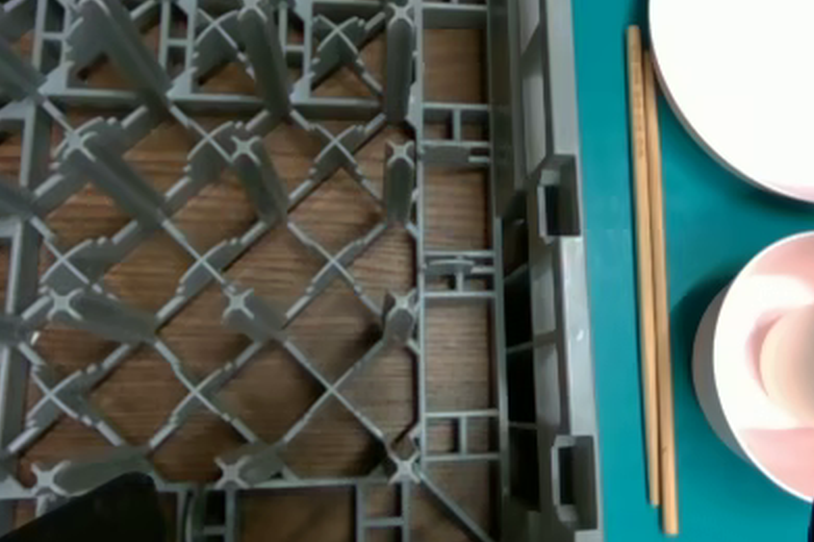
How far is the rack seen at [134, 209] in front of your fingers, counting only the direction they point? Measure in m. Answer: 0.182 m.
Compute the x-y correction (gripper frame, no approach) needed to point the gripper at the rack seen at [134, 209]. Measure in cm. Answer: 14.2 cm left / 2.4 cm down.
